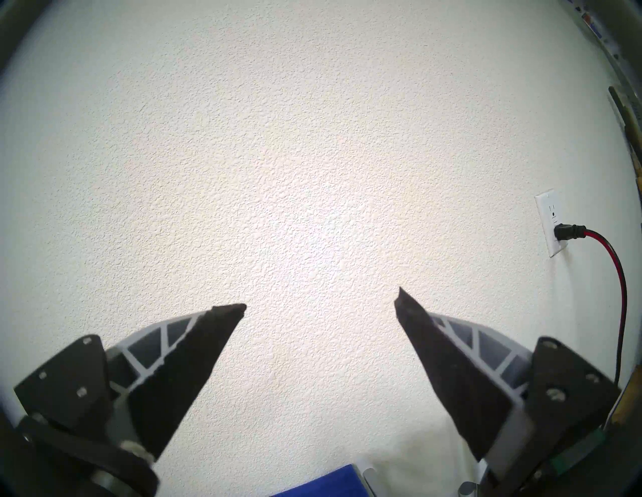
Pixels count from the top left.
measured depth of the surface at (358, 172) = 12.2 inches
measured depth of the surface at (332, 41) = 12.4 inches
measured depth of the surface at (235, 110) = 11.2 inches
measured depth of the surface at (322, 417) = 11.0 inches
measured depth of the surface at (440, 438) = 12.0 inches
